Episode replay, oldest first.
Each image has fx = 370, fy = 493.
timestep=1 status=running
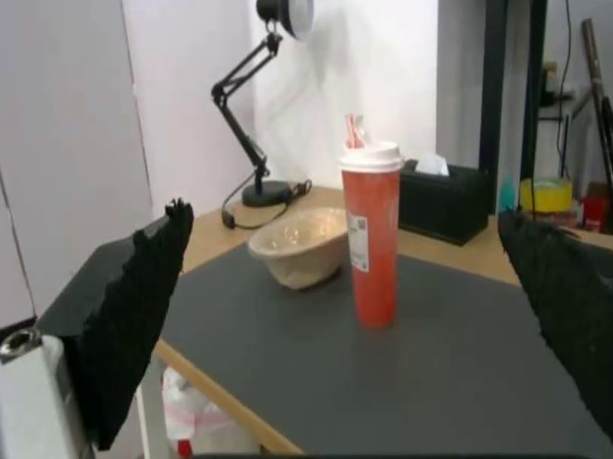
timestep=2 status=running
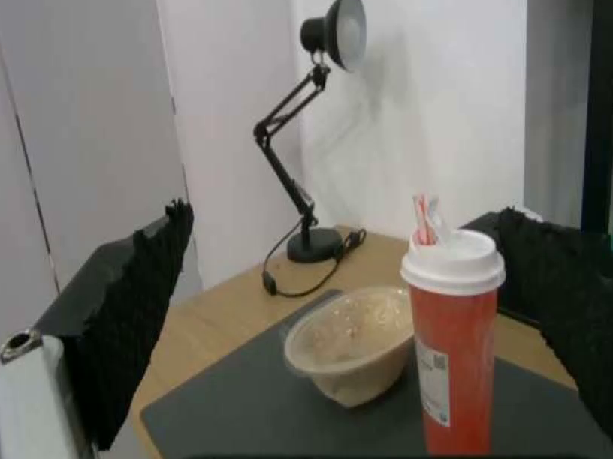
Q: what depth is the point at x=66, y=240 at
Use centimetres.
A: approx. 102.5 cm
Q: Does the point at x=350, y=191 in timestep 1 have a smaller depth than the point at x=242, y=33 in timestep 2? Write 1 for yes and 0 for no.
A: 1
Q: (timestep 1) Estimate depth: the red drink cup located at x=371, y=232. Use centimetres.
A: approx. 47.7 cm
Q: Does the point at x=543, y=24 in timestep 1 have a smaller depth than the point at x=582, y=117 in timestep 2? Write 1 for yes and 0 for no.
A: 0
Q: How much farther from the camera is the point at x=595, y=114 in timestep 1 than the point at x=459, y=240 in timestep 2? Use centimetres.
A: 194.9 cm
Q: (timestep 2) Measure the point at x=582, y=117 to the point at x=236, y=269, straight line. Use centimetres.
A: approx. 105.6 cm
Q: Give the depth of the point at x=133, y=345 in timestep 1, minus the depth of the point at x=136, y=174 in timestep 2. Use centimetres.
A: -103.3 cm
